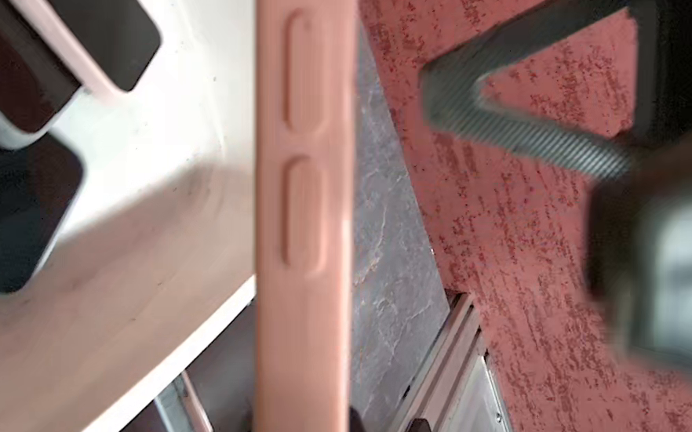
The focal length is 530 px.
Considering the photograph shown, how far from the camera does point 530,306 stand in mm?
672

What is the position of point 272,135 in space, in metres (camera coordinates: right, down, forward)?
(-0.008, -0.008, 0.052)

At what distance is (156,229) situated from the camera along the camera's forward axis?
288 millimetres

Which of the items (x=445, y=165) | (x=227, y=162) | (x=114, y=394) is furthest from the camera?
(x=445, y=165)

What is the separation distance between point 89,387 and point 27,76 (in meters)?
0.130

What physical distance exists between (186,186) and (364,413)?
0.238 meters

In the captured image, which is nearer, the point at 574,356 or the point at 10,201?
the point at 10,201

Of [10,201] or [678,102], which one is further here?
[10,201]

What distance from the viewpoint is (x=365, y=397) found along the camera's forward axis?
17.89 inches

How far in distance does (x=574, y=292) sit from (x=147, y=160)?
521 millimetres

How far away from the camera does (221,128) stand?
0.335 m

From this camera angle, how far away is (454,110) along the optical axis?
0.141 m

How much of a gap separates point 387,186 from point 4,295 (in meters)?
0.396

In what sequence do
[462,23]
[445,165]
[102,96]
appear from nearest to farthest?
[102,96], [462,23], [445,165]

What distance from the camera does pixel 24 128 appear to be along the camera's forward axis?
211 mm

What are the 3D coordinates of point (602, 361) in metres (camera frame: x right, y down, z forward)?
(0.285, 0.148, 0.656)

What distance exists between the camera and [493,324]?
0.701m

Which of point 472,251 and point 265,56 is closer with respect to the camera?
point 265,56

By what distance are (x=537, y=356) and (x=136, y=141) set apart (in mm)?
561

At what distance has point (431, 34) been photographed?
0.616 meters

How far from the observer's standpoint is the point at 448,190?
0.670 m

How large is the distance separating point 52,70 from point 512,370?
0.631m

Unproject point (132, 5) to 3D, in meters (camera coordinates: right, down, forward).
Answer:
(-0.125, -0.115, 0.284)
